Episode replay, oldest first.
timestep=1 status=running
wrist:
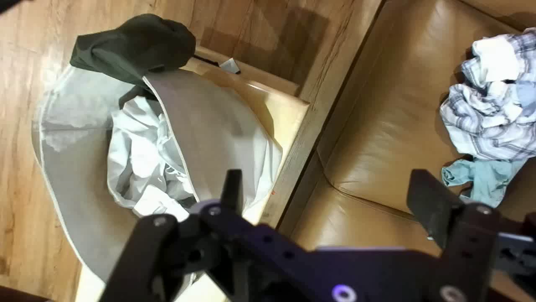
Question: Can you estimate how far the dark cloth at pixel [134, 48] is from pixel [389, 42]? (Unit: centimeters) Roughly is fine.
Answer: About 68 cm, straight-line.

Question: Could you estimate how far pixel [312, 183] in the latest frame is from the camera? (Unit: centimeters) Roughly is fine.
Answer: I'd say 114 cm.

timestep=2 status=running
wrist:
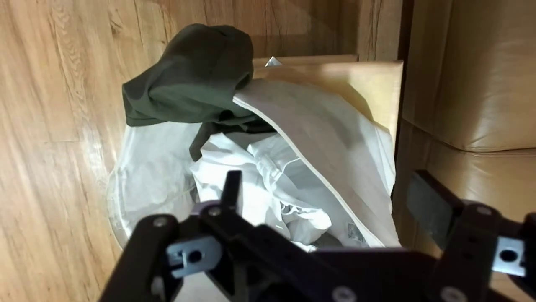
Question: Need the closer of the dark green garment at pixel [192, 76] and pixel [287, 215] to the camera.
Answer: The closer one is the dark green garment at pixel [192, 76].

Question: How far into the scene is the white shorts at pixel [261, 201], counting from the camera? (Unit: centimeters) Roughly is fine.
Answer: Estimated at 50 cm.

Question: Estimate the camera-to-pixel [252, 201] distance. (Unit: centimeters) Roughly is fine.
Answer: Looks like 51 cm.

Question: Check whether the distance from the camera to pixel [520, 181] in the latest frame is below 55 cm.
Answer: no

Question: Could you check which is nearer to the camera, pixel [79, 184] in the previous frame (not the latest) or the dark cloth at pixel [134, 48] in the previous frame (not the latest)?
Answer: That would be the dark cloth at pixel [134, 48] in the previous frame (not the latest).

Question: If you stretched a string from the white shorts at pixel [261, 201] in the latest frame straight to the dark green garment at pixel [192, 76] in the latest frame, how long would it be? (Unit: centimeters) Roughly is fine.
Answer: Looks like 25 cm.

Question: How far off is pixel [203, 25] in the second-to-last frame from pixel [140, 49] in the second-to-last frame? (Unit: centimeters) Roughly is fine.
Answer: Roughly 76 cm.

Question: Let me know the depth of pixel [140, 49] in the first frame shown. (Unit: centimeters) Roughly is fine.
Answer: Approximately 51 cm.

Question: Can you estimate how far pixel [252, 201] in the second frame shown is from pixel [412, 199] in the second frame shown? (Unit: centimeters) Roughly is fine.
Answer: I get 37 cm.

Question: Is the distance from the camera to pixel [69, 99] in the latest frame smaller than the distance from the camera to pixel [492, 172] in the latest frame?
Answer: no

